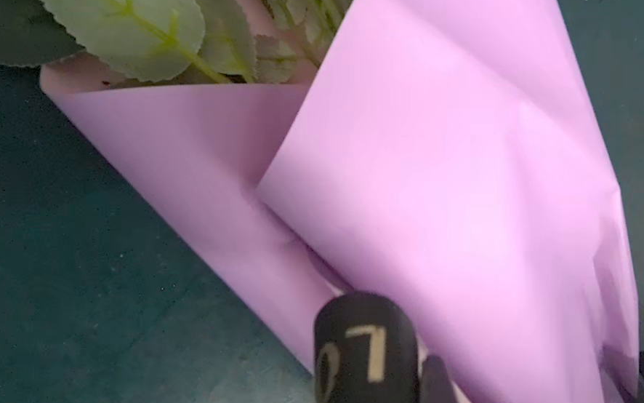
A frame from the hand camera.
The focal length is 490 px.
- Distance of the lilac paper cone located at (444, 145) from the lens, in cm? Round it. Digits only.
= 13
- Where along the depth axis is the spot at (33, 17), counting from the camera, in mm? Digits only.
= 152
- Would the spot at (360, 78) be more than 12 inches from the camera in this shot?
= nope
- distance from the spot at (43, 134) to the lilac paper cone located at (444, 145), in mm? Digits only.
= 132
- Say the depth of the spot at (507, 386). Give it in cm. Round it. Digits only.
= 16
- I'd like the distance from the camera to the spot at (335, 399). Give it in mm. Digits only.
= 85
